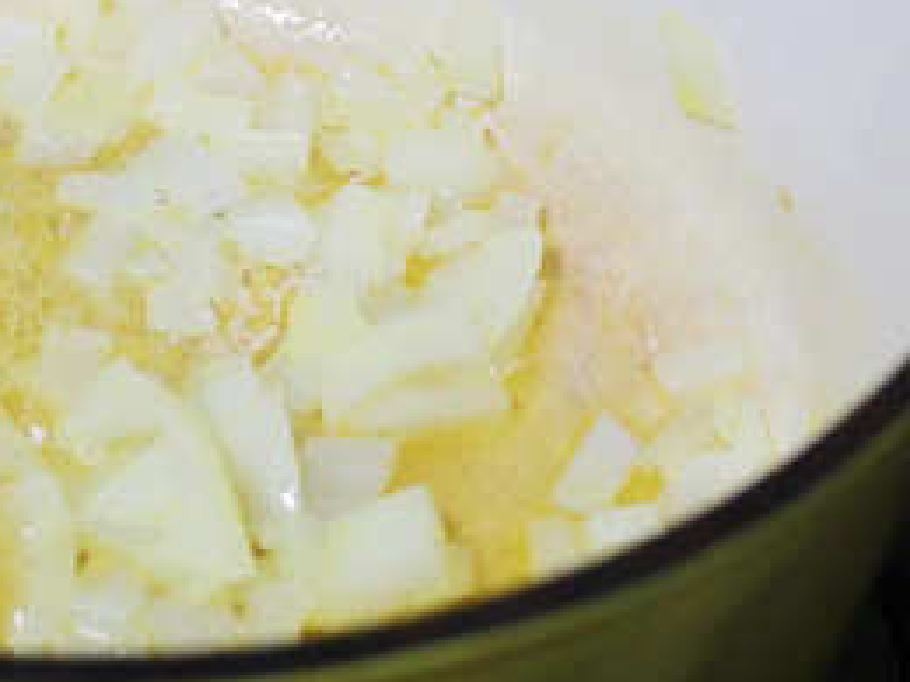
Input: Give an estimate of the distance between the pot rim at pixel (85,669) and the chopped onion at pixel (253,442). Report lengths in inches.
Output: 5.3 in
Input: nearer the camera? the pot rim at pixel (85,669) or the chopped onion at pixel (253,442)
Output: The pot rim
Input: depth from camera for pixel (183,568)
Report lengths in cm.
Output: 45.8 cm
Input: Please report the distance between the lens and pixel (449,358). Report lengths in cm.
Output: 49.3 cm
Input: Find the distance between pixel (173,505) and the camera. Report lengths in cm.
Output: 46.4 cm
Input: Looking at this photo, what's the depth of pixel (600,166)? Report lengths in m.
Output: 0.523 m
